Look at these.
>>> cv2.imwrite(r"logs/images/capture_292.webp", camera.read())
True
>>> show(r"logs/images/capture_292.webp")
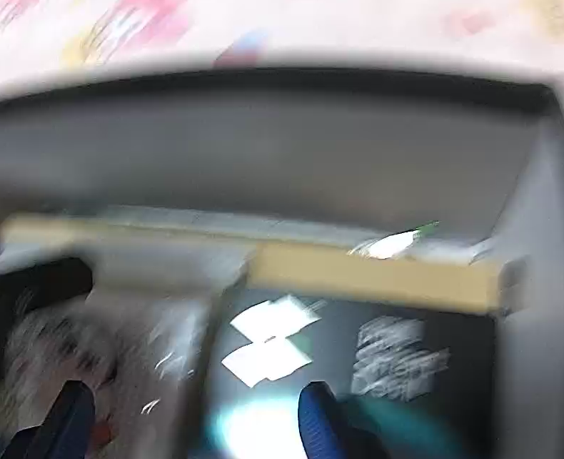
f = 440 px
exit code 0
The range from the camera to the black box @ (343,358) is 6 inches.
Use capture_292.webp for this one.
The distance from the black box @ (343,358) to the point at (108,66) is 9 inches.
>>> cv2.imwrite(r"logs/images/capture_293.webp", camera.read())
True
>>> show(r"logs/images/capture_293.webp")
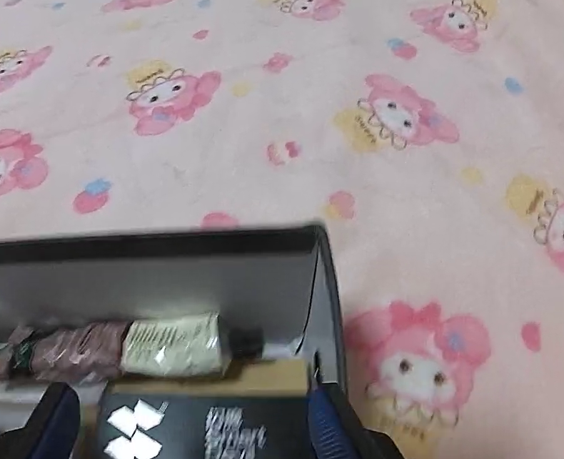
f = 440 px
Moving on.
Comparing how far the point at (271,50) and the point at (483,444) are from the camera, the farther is the point at (271,50).
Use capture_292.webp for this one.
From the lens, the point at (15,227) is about 8 inches away.
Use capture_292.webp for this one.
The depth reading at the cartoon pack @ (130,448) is 6 inches.
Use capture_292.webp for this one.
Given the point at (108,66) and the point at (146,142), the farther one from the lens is the point at (108,66).
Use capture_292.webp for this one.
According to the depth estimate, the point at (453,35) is 9 inches from the camera.
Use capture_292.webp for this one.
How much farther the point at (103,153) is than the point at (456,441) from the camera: 1 inch.
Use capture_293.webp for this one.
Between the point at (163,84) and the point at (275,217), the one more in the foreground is the point at (275,217).
